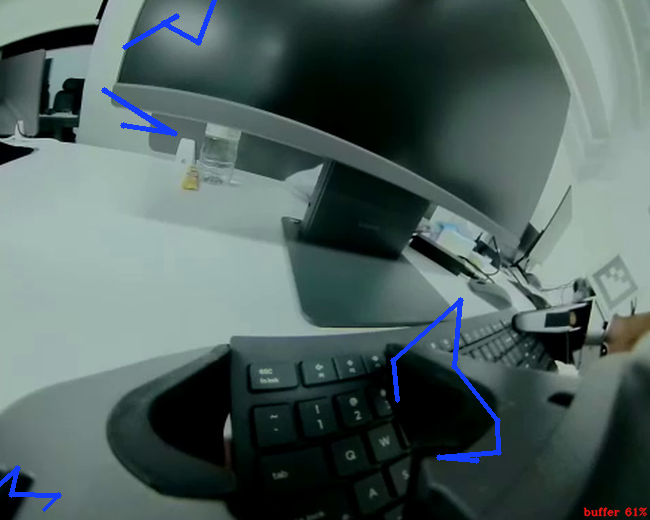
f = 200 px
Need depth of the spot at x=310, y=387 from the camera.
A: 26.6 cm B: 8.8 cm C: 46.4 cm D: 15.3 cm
B
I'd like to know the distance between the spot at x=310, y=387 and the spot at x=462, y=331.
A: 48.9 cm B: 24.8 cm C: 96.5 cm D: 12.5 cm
D
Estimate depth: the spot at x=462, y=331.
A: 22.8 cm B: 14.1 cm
B
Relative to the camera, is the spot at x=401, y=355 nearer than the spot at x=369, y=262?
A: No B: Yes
B
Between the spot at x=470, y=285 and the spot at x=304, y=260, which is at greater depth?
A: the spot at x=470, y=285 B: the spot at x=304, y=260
A
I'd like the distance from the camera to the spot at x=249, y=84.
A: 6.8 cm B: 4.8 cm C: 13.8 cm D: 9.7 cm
D
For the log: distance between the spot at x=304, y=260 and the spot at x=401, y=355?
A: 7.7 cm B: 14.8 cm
B
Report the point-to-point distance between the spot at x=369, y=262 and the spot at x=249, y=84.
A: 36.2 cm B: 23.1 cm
B
